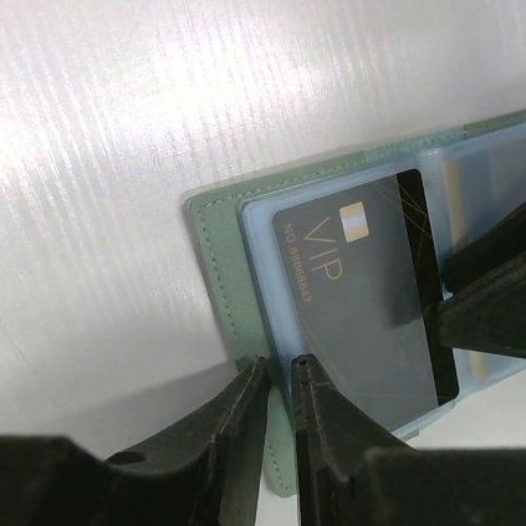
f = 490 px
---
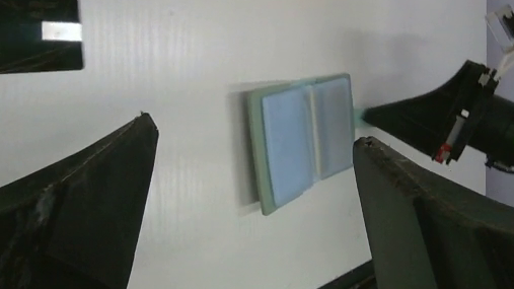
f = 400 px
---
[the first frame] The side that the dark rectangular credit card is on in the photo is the right.
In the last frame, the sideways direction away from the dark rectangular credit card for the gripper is right.
